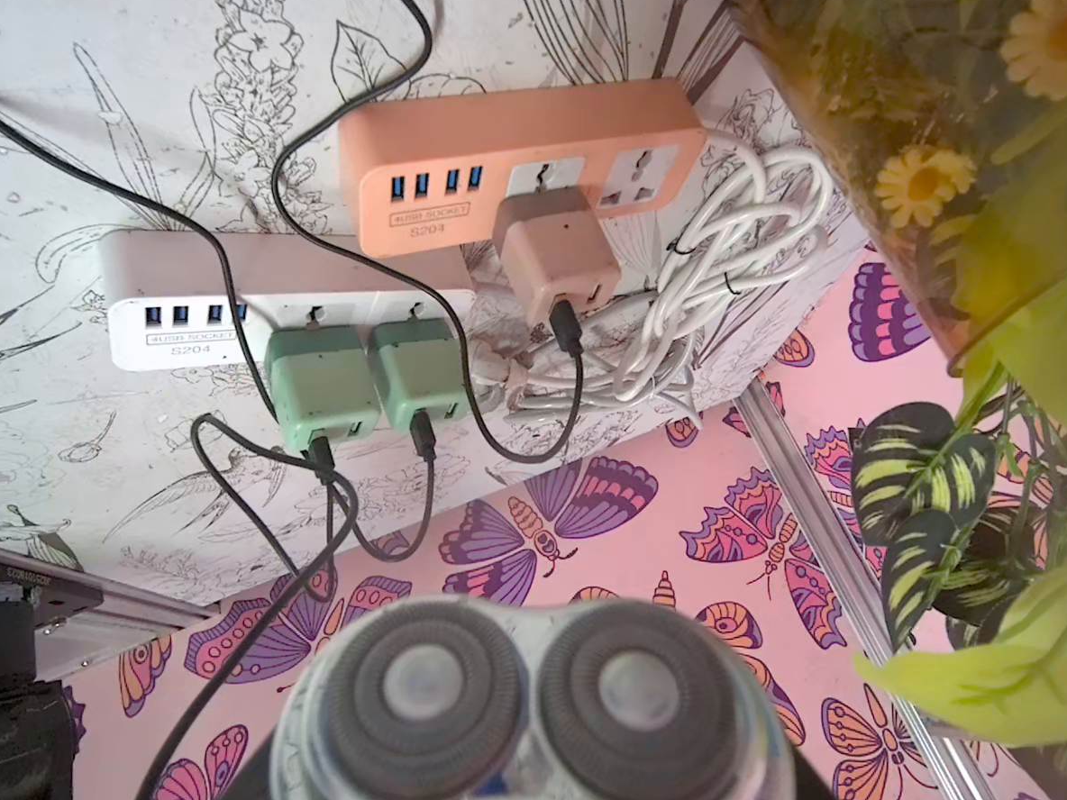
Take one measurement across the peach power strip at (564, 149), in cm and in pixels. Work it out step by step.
Physical size ≈ 15.7 cm
Edges: (343, 186), (702, 127)
Apparent size = √((702 − 343)² + (186 − 127)²) = 364 px
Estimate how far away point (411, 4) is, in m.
0.201
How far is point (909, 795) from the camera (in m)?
0.673
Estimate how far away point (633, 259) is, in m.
0.409
